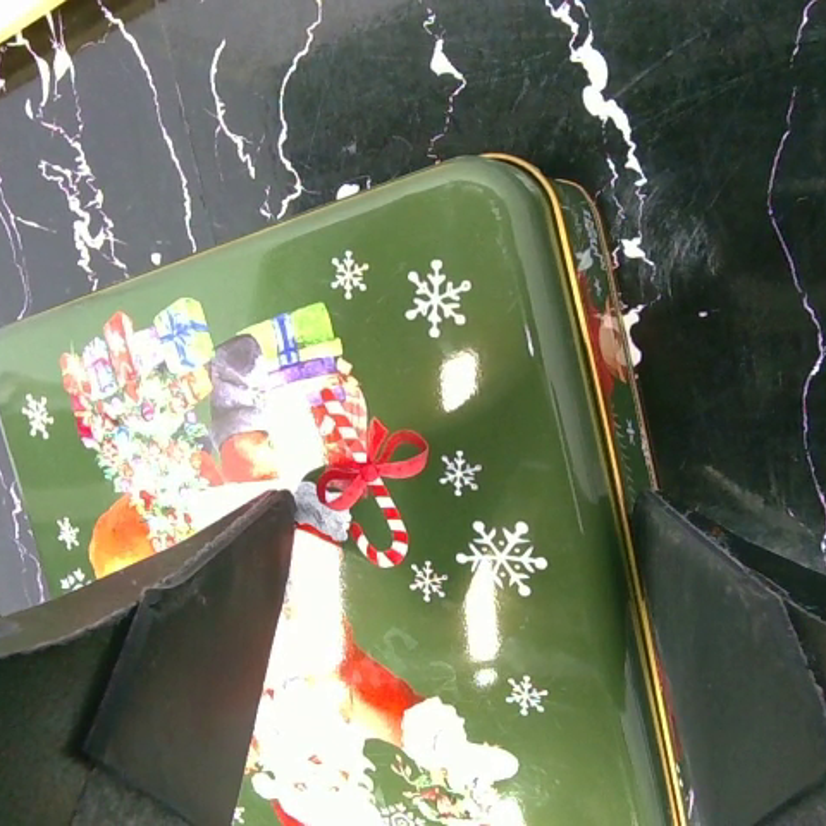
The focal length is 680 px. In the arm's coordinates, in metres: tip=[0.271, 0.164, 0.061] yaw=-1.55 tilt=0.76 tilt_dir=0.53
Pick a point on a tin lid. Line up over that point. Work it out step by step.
Tin lid: pixel (429, 396)
Going straight down, the gripper lands at: (461, 508)
Error right in the picture ≈ 0.001 m
Error up in the picture ≈ 0.028 m
Picture right, in the arm's axes = (cos(yaw), sin(yaw)) = (cos(-1.55), sin(-1.55)) = (0.021, -1.000)
Picture up, in the arm's axes = (-sin(yaw), cos(yaw)) = (1.000, 0.021)
Move = error right * picture right + error up * picture up = 0.001 * (0.021, -1.000) + 0.028 * (1.000, 0.021) = (0.028, 0.000) m
Target = tip + move = (0.271, 0.164) + (0.028, 0.000) = (0.299, 0.164) m
Length of the move = sqrt(0.028^2 + 0.000^2) = 0.028 m
Lined up before moving (within 0.02 m)? 0.028 >= 0.02, so no
